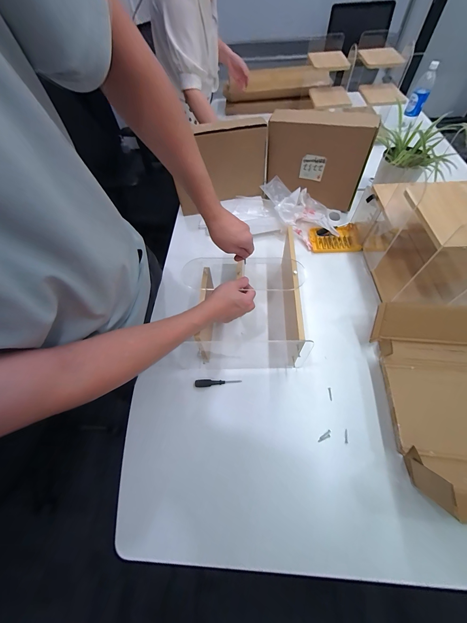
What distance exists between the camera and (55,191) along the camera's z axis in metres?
0.23

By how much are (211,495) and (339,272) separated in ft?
2.17

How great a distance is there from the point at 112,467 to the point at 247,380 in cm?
89.2

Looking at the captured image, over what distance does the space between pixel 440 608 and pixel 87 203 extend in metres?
1.96

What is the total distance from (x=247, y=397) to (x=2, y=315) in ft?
1.54

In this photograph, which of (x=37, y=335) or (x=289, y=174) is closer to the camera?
(x=37, y=335)

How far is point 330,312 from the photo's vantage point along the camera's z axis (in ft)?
2.15

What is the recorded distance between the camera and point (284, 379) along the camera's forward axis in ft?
1.88

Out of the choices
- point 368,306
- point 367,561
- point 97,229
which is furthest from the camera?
point 368,306

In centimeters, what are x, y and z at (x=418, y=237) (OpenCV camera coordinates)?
(56.1, -22.4, 71.6)

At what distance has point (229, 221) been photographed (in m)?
0.44

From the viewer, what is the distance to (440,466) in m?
0.46

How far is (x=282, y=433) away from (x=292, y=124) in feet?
2.83

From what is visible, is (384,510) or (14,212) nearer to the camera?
(14,212)

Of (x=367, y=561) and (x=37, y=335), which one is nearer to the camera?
(x=37, y=335)

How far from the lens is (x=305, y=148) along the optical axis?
0.77 metres

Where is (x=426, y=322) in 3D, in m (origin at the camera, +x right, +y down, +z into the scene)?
(0.464, 0.026, 0.566)

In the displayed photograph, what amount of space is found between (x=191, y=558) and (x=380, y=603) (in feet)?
4.32

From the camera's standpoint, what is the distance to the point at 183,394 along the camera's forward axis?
0.57 metres

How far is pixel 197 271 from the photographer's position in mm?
759

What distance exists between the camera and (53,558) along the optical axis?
762 mm

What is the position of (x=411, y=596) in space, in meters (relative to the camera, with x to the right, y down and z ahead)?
(0.814, 1.301, 1.077)

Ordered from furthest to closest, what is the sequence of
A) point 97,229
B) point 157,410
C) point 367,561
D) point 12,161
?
point 157,410 → point 367,561 → point 97,229 → point 12,161
